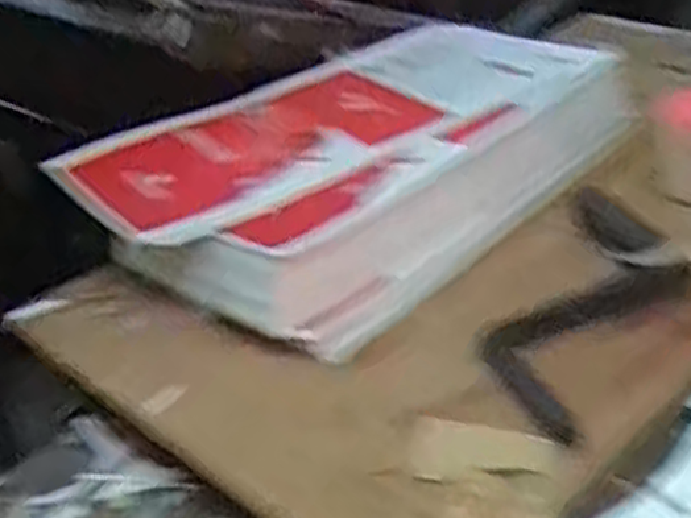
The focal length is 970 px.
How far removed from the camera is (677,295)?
611 mm

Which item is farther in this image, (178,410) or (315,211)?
(315,211)

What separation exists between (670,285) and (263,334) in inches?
10.46

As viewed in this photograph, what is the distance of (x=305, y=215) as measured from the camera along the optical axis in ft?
2.157

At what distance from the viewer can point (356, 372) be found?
0.600 meters

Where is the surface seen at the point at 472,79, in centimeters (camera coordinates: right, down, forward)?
(10.5, -14.7, 79.9)

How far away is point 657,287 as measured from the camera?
0.620 m

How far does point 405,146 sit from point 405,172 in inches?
1.12

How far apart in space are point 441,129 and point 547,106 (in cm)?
9.3

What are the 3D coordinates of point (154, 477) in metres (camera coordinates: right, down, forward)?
(-0.125, 0.144, 0.642)

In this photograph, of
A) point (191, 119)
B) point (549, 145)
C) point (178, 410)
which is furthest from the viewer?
point (191, 119)

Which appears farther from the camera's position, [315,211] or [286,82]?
[286,82]

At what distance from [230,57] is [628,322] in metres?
0.474

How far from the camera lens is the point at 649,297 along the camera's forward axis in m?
0.613

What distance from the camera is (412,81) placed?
32.50 inches

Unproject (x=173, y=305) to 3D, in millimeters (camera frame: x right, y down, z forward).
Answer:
(-115, 31, 658)

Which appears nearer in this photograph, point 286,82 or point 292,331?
point 292,331

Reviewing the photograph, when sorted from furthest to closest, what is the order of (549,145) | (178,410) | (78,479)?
1. (549,145)
2. (78,479)
3. (178,410)

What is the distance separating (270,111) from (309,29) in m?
0.133

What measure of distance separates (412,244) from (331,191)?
6.7 centimetres

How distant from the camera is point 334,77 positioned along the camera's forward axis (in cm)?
86.8

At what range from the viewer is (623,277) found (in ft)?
2.067

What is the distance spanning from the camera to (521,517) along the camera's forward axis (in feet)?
1.516
